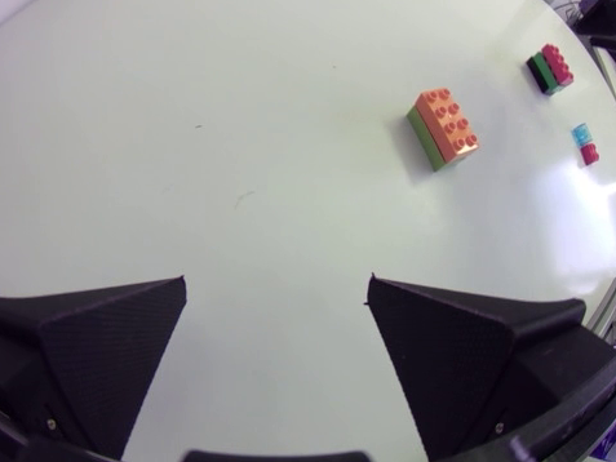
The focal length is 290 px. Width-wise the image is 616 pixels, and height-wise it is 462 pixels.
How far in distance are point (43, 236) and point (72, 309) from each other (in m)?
0.249

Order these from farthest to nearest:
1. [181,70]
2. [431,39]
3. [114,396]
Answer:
[431,39] → [181,70] → [114,396]

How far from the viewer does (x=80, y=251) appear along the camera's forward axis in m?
0.200

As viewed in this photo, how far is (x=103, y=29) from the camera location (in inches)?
9.41

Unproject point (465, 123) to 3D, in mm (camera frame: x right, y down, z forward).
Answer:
(140, -89, 217)

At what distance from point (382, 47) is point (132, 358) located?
1.136ft

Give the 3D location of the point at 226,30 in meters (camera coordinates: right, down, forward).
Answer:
(-0.083, -0.216, 0.254)

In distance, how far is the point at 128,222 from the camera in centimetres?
21.1

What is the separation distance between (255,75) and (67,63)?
0.251 metres

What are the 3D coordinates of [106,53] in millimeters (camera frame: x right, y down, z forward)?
(-229, -204, 233)

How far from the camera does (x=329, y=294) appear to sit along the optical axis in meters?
0.223

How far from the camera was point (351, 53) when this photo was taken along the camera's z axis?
0.876 feet

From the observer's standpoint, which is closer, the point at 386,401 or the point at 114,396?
the point at 114,396

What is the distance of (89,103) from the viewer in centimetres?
22.2

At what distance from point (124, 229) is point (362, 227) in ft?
0.645

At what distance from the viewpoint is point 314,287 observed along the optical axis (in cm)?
22.3

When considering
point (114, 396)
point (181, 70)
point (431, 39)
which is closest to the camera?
point (114, 396)

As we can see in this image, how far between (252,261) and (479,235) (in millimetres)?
212

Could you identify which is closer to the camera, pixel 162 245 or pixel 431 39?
pixel 162 245

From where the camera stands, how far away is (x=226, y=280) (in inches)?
8.46

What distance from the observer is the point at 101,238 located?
0.205 meters

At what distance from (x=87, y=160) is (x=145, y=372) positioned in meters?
0.236

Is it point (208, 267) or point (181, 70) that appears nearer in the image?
point (208, 267)
